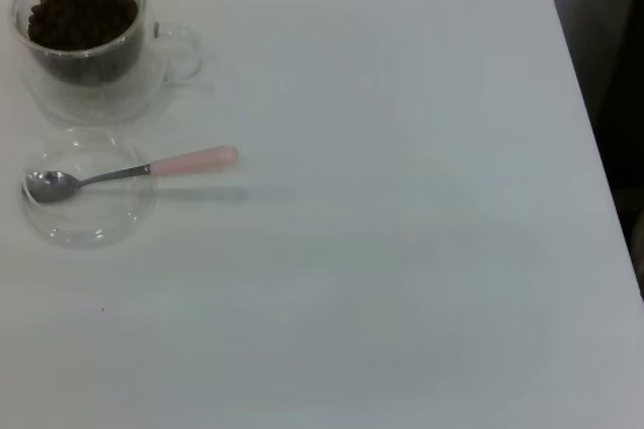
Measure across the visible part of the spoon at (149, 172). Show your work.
Real span ≈ 13.8 cm
Edge pixels: (26, 189), (233, 162)
Apparent span = √((233 - 26)² + (189 - 162)²) = 209 px
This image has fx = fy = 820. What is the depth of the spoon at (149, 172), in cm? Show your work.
Depth = focal length · real span / apparent span = 820 · 13.8 / 209 = 54.1 cm
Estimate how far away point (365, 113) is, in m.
0.59
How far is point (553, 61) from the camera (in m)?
0.62
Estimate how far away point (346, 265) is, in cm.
53.3
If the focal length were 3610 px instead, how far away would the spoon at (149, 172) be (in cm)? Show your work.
Depth = focal length · real span / apparent span = 3610 · 13.8 / 209 = 238.4 cm
